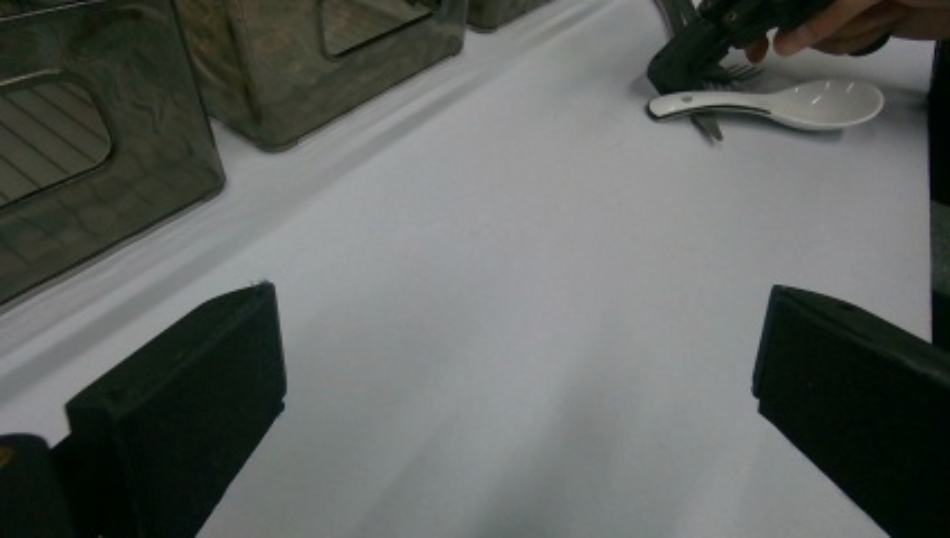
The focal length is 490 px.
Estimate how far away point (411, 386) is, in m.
0.15
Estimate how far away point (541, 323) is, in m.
0.18
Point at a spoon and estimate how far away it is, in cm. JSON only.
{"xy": [823, 106], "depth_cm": 28.2}
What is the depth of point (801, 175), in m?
0.26
